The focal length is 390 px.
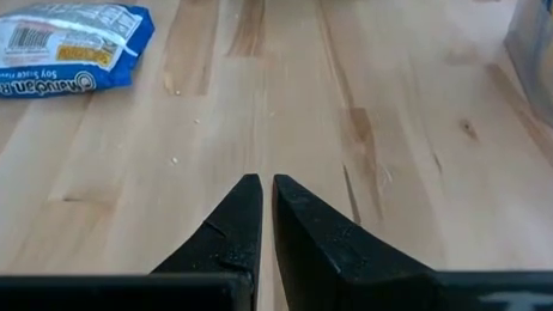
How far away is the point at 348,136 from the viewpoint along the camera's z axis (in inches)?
9.98

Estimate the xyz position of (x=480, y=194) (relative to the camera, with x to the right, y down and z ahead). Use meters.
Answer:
(0.111, 0.021, 0.227)

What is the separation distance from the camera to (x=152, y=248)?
19.8cm

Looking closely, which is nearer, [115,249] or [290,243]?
[290,243]

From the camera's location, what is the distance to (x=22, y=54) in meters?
0.260

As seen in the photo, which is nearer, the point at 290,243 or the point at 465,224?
the point at 290,243

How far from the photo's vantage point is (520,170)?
23.9 centimetres

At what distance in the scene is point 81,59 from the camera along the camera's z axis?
262mm

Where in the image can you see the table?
(266,191)

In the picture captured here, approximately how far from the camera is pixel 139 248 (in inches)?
7.76

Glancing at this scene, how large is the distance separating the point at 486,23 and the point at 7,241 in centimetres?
39.2

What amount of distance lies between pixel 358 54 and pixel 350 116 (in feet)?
0.247

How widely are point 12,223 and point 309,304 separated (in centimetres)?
19.7

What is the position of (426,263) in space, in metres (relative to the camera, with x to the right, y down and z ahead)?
(0.071, 0.052, 0.198)

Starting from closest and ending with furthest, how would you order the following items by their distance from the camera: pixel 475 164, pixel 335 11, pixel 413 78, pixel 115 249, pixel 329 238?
pixel 329 238
pixel 115 249
pixel 475 164
pixel 413 78
pixel 335 11

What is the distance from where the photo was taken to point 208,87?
0.284 m

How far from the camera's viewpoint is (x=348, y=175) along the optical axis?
0.763 feet

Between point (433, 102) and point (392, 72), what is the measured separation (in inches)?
1.59
